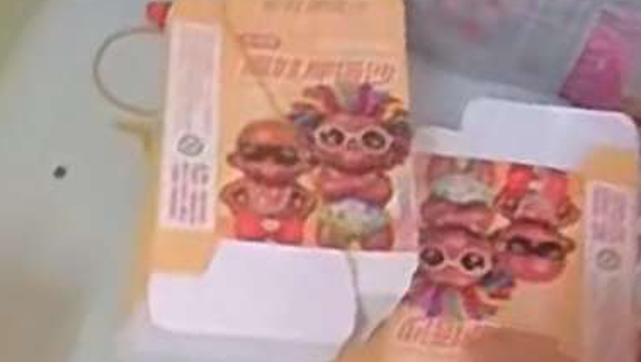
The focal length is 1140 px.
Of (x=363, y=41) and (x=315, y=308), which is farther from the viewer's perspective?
(x=363, y=41)

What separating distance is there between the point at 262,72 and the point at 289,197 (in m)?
0.050

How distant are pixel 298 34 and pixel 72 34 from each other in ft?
0.339

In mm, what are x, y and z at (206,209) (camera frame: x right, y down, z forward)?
(-36, 9, 359)

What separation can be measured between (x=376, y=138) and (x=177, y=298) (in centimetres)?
8.8

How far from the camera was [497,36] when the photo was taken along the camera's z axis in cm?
44.0

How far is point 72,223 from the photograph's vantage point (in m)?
0.414

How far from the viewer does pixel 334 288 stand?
357 mm

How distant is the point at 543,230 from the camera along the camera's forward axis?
0.403 m

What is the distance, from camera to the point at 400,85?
15.57 inches

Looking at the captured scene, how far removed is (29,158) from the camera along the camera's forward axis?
1.399 ft

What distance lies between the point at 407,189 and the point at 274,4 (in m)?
0.088

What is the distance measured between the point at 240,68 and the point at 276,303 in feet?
0.280

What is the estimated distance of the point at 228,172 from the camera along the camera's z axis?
36.6 cm

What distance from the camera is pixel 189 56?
0.389 metres

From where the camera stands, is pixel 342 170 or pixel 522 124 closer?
pixel 342 170

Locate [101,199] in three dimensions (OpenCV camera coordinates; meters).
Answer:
(-0.081, 0.007, 0.420)

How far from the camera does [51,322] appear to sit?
39.2cm

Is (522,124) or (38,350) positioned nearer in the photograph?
(38,350)

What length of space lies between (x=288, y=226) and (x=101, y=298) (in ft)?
0.262

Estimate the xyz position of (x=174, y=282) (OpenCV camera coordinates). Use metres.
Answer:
(-0.045, 0.031, 0.348)
